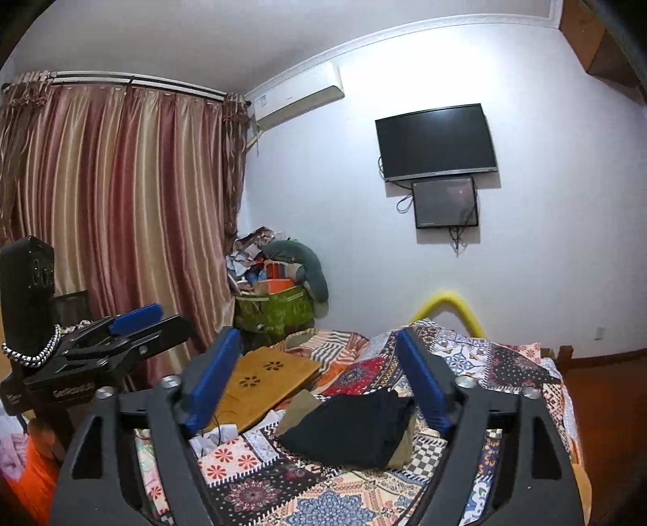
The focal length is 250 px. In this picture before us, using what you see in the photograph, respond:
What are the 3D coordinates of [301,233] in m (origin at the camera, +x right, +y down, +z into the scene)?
(-0.116, -0.283, 2.014)

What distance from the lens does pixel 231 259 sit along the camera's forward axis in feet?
6.536

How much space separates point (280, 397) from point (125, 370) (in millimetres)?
752

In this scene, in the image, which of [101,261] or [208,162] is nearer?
[101,261]

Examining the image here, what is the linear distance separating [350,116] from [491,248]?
133.6cm

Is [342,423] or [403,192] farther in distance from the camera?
[403,192]

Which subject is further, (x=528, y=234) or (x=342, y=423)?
(x=528, y=234)

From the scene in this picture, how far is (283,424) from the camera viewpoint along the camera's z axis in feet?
1.702

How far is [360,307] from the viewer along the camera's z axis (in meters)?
1.835

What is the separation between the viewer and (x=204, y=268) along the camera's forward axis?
1.767 m

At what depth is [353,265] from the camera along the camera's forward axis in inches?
71.22

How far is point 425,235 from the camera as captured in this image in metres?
1.481

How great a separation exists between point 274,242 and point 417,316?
1.217 metres

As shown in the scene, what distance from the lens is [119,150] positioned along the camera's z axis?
3.947 feet

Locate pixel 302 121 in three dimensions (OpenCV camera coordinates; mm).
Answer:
(-112, -1226, 1820)

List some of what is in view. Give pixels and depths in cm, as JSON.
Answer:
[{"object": "striped curtain", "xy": [121, 211], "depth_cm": 127.0}, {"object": "green bag", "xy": [275, 312], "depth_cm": 169.4}, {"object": "wooden lap tray", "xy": [267, 380], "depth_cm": 85.1}, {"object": "olive garment", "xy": [297, 411], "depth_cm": 56.3}]

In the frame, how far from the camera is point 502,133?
1.041 m

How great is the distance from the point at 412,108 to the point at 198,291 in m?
1.989
